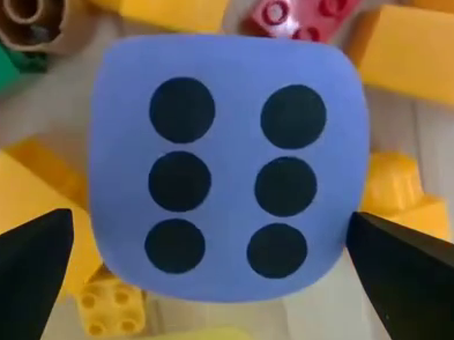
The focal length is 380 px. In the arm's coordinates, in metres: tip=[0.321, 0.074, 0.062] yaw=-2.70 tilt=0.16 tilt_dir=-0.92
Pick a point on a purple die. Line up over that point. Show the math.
Purple die: at (225, 165)
Going straight down, the gripper lands at: (214, 225)
Error right in the picture ≈ 0.003 m
Error up in the picture ≈ 0.018 m
Picture right, in the arm's axes = (cos(yaw), sin(yaw)) = (cos(-2.70), sin(-2.70)) = (-0.904, -0.427)
Picture up, in the arm's axes = (-sin(yaw), cos(yaw)) = (0.427, -0.904)
Move = error right * picture right + error up * picture up = 0.003 * (-0.904, -0.427) + 0.018 * (0.427, -0.904) = (0.005, -0.018) m
Target = tip + move = (0.321, 0.074) + (0.005, -0.018) = (0.326, 0.056) m
Distance to move = sqrt(0.005^2 + (-0.018)^2) = 0.019 m
Lined up to begin with (within 0.02 m)? 0.019 < 0.02, so yes
